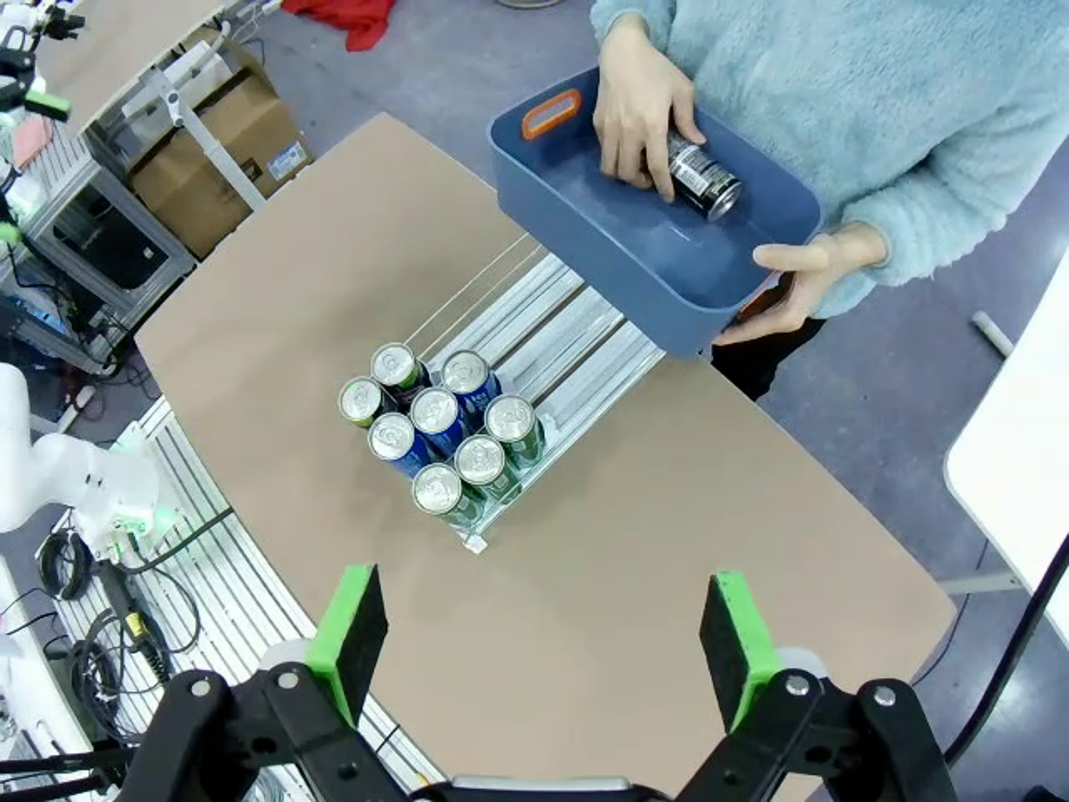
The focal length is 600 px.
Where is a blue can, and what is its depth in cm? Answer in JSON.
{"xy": [395, 441], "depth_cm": 61.8}
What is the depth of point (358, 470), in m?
0.77
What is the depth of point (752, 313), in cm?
53.2
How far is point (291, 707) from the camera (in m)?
0.09
